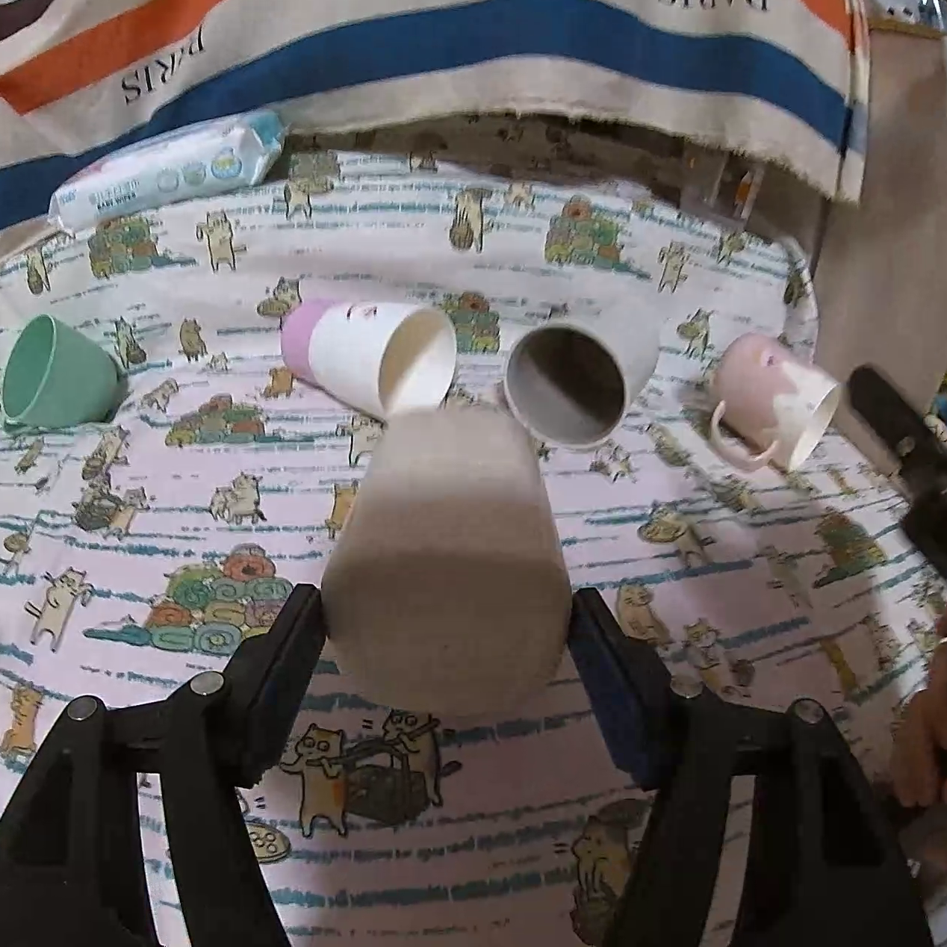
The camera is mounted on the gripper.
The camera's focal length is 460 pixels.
If a card slides sideways across the lens and the pink handled mug is still visible after the green cup at column 57, row 376 is hidden, which side did the card come from, left or right?
left

Which half of the frame is the better place to drop a tool that must not touch the green cup at column 57, row 376, left or right?
right

With zero at the image's left edge, would a horizontal ruler reading at the grey cup at column 576, row 376 exceed one at the pink handled mug?
no

Suppose a laser rangefinder on the camera measures both. Which reflection returns sooner, the pink handled mug or the beige cup at column 449, row 559?
the beige cup

If the camera's view of one object were obstructed by the other after lining them up, which would be getting obstructed, the beige cup at column 449, row 559 or the pink-and-white cup at column 370, row 349?
the pink-and-white cup

